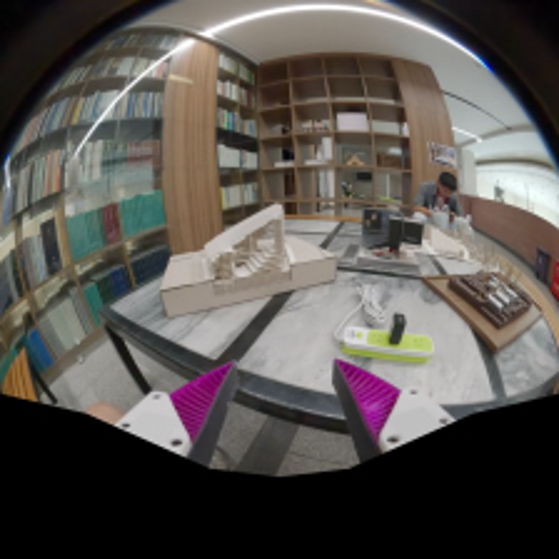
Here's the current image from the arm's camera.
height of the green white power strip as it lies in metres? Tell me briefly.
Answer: I'd say 0.030 metres.
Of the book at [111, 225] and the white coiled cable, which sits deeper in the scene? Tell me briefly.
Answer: The book is deeper.
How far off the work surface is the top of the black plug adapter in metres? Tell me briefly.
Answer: Its top is 0.082 metres up.
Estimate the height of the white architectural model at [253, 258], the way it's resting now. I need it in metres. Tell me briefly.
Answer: I'd say 0.221 metres.
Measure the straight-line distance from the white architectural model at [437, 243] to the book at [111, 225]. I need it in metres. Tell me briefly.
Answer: roughly 2.145 metres
